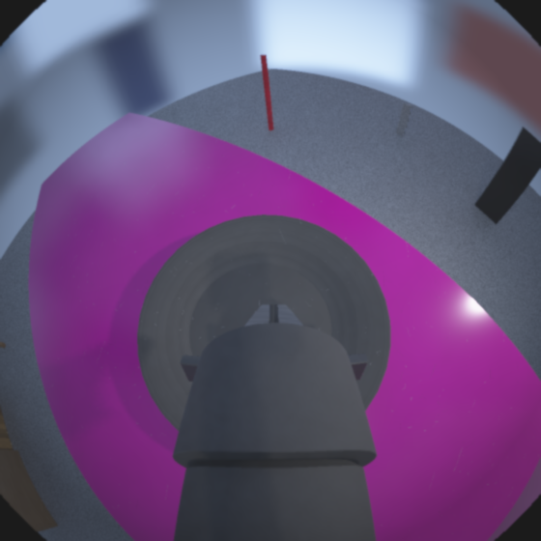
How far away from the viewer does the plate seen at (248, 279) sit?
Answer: Its depth is about 222 mm.
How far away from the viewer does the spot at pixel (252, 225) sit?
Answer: About 234 mm from the camera.
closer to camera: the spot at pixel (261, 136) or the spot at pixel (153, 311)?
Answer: It looks like the spot at pixel (153, 311) is nearer.
